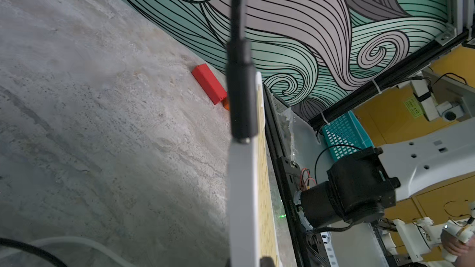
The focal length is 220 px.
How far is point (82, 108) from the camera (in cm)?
18.6
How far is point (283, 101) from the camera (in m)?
0.596
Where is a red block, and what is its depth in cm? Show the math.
Pixel: (202, 72)
Edges: (197, 66), (221, 100)
Size in pixels = √((221 - 197)² + (100 - 66)²) = 42 px
Real size ≈ 6.0 cm
Distance from the camera = focal length · real size / size in pixels = 220 · 6.0 / 42 = 31.4 cm
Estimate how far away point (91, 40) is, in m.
0.226
